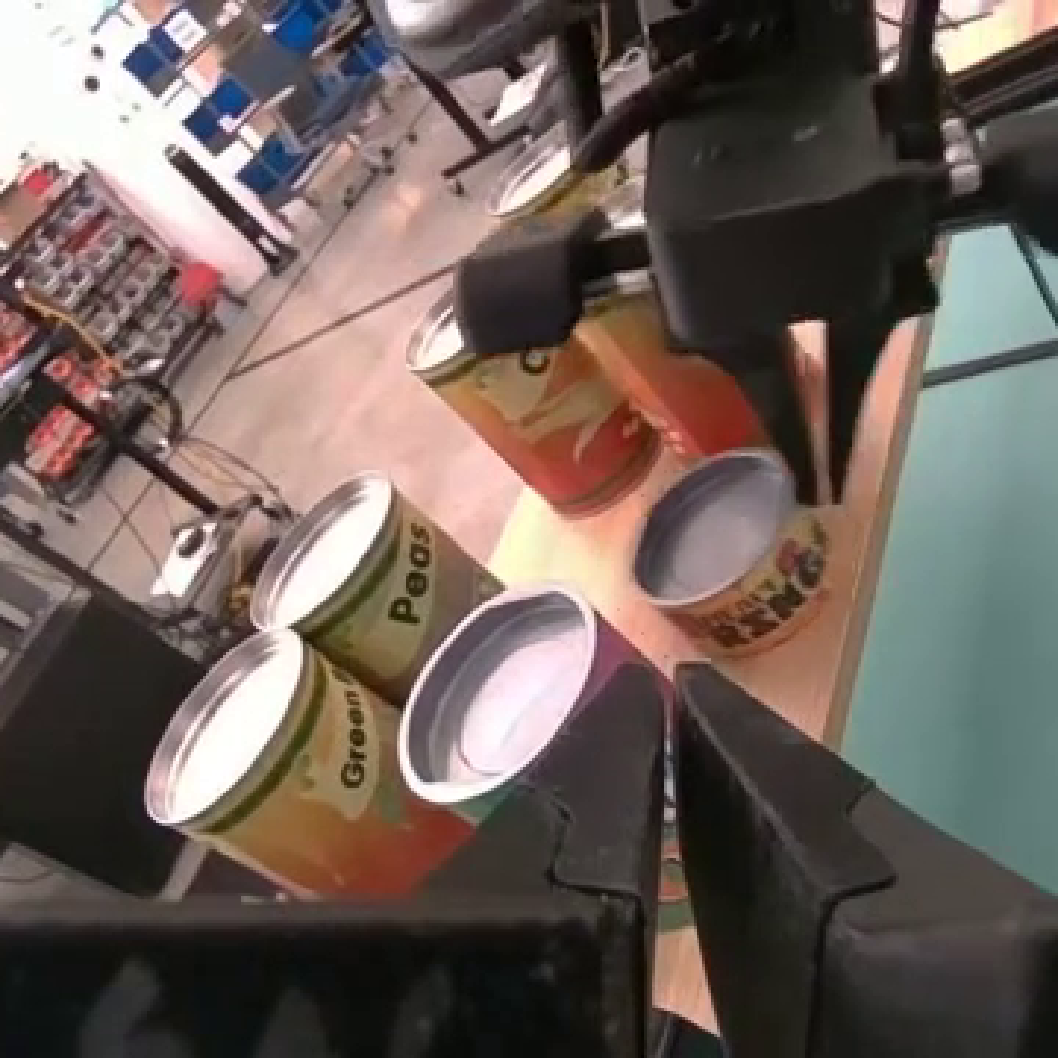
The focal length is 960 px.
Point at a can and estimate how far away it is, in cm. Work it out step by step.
Position in the image: (730, 545)
Endpoints: (664, 613), (799, 505)
Size in the image = √((799 − 664)² + (613 − 505)²) = 173 px
Physical size ≈ 5.4 cm
Distance = focal length × physical size / size in the image = 960 × 5.4 / 173 = 30.0 cm
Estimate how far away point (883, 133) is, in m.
0.19
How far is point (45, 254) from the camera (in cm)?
488.4
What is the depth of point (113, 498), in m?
4.14
